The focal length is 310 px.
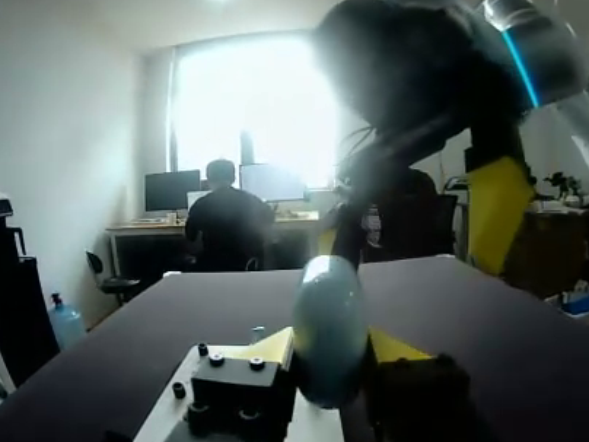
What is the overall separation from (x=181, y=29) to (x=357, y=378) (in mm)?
3027

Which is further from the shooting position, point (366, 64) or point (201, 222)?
point (201, 222)

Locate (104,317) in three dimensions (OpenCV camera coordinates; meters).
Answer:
(-1.520, 0.751, 2.001)

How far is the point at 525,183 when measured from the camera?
88mm

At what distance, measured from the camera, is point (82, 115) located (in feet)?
5.97

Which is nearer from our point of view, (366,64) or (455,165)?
(366,64)

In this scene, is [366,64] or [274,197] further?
[274,197]

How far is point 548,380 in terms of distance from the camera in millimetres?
176

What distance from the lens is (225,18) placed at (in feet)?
7.27

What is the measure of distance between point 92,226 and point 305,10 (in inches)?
97.05

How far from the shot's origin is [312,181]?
2706mm

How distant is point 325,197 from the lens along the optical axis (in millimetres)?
2380

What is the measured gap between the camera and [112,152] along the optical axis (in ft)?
7.34

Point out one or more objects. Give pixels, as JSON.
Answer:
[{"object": "case", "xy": [325, 312]}]

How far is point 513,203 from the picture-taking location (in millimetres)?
89

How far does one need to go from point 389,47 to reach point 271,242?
6.337 ft

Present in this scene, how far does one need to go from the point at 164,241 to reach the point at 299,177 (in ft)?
4.00

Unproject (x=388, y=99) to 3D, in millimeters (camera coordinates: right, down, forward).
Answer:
(55, -72, 166)
